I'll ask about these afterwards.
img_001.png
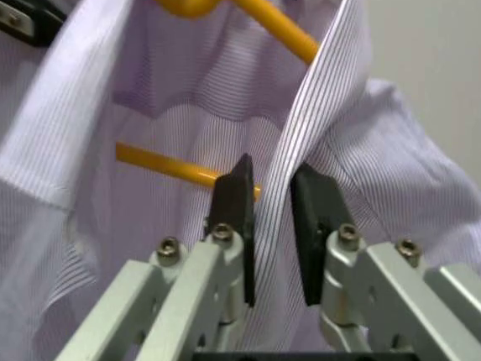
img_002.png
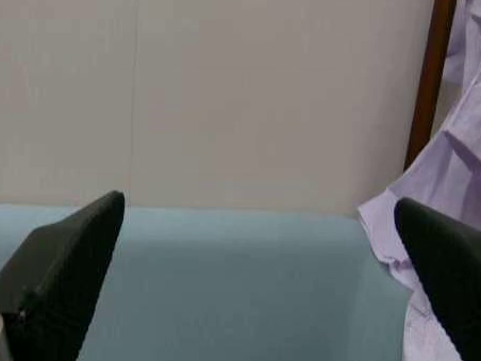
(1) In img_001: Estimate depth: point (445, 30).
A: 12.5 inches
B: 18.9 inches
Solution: B
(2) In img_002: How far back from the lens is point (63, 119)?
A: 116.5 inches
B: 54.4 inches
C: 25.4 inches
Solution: C
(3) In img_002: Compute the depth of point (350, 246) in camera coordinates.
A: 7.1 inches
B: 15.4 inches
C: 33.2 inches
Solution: C
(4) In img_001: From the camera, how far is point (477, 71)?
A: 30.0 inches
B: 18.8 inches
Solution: B
